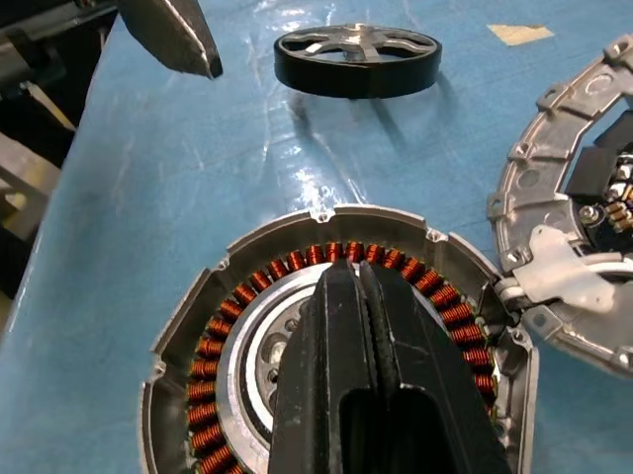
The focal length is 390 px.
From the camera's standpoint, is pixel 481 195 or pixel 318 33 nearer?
pixel 481 195

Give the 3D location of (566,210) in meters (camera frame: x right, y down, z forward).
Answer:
(0.061, -0.006, 0.092)

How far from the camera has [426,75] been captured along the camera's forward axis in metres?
0.178

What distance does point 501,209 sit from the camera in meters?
0.101

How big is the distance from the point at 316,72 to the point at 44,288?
148mm

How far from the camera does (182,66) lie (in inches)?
3.62

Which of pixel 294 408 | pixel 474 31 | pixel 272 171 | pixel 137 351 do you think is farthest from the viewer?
pixel 474 31

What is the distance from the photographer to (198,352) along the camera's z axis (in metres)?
0.111

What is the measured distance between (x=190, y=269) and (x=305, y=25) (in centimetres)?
18.8

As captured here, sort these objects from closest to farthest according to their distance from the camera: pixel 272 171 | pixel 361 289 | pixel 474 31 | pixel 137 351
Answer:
pixel 361 289, pixel 137 351, pixel 272 171, pixel 474 31

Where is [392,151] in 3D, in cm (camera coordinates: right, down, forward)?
(3.5, -3.8, 17.0)

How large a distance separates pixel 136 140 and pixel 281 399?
0.191 m

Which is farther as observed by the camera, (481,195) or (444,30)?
(444,30)

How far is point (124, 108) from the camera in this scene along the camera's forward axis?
0.234m

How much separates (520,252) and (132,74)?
0.262 meters

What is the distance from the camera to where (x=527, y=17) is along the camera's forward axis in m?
0.212

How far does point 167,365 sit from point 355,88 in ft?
0.443

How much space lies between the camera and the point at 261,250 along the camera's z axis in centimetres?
12.4

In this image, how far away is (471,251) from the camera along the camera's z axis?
0.101 meters

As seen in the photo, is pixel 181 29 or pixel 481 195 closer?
pixel 181 29

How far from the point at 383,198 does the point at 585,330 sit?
8.8cm

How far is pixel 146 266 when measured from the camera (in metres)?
0.156

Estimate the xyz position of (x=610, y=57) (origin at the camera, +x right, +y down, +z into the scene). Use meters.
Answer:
(0.075, -0.046, 0.097)
